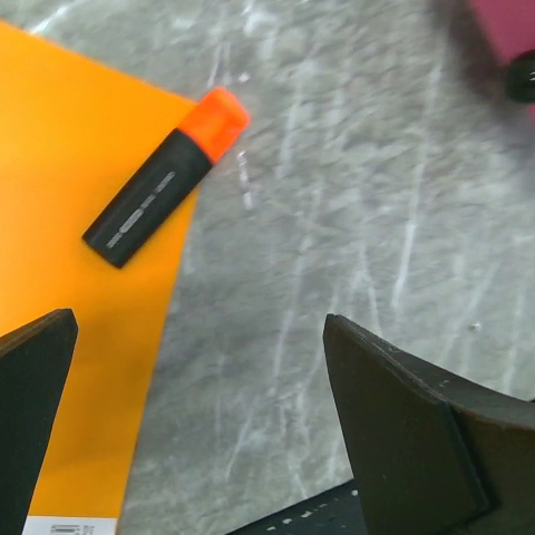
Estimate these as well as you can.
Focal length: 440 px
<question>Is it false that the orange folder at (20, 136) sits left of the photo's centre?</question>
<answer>No.</answer>
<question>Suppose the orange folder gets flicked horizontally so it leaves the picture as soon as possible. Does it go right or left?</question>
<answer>Left.</answer>
